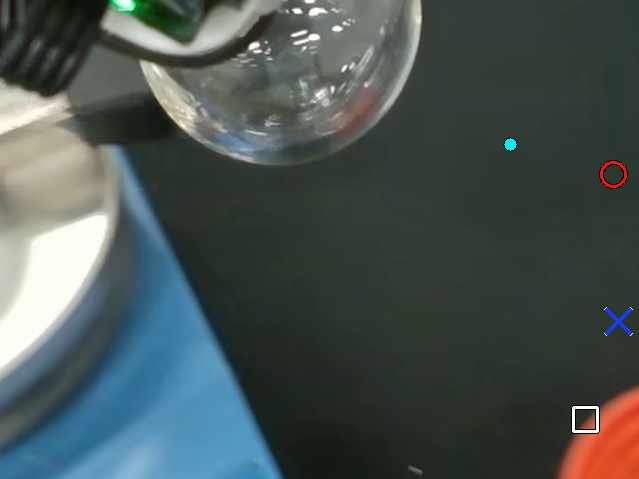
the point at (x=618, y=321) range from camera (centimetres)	35.1
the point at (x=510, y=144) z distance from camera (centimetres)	40.1
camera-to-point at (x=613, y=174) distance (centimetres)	39.0
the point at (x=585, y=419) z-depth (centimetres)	32.9
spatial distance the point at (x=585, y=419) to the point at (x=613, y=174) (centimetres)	11.0
